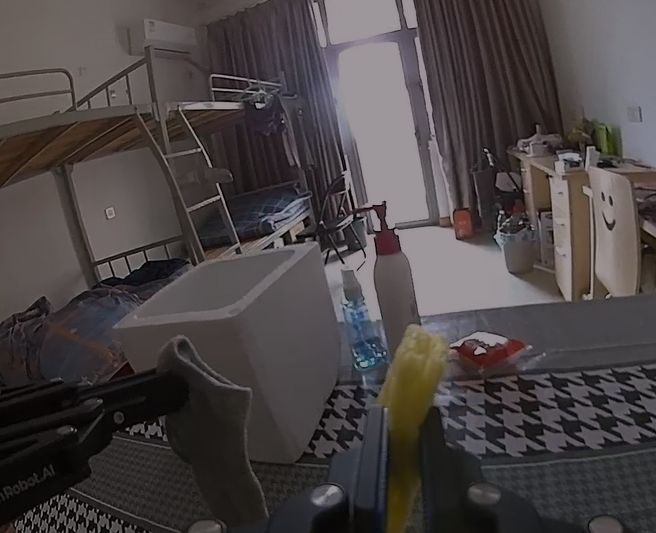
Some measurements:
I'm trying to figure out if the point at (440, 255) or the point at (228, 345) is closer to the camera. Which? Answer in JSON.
{"result": "point at (228, 345)"}
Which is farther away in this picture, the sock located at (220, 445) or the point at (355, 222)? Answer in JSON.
{"result": "point at (355, 222)"}
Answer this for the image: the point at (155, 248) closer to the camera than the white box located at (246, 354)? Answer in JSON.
{"result": false}
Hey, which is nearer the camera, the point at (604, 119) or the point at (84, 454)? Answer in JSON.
{"result": "point at (84, 454)"}
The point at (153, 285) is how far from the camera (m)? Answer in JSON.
{"result_m": 1.88}
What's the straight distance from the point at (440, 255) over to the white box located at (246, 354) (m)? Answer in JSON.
{"result_m": 2.92}
